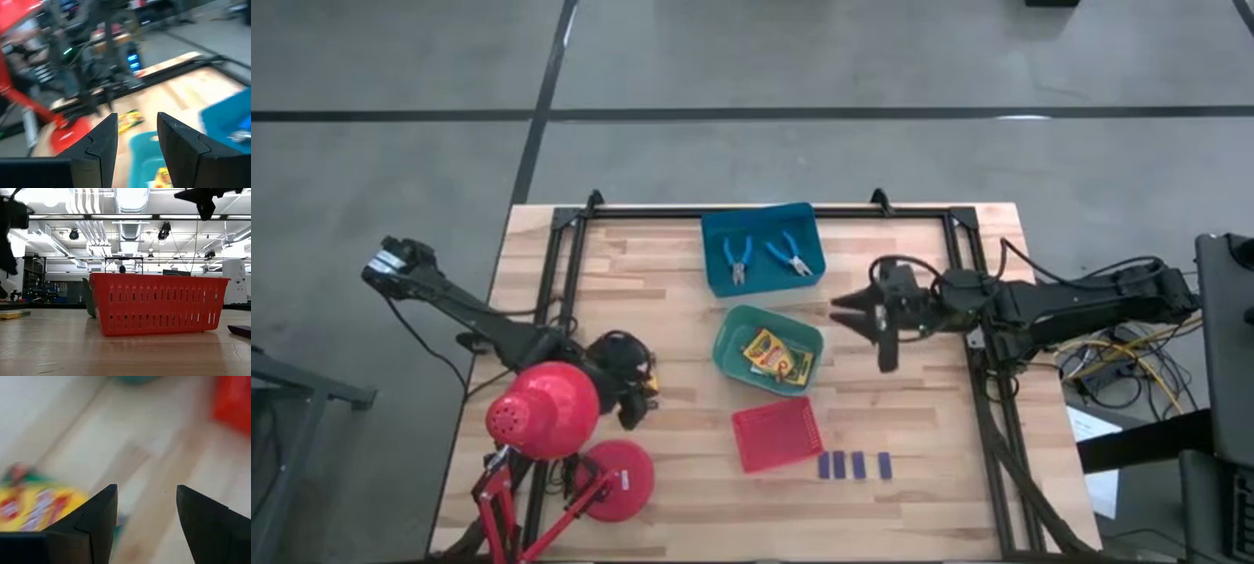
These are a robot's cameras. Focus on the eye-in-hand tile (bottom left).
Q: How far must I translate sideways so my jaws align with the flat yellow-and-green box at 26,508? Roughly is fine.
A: About 10 cm to the left, I think.
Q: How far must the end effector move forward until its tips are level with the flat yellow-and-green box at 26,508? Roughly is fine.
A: Something like 4 cm.
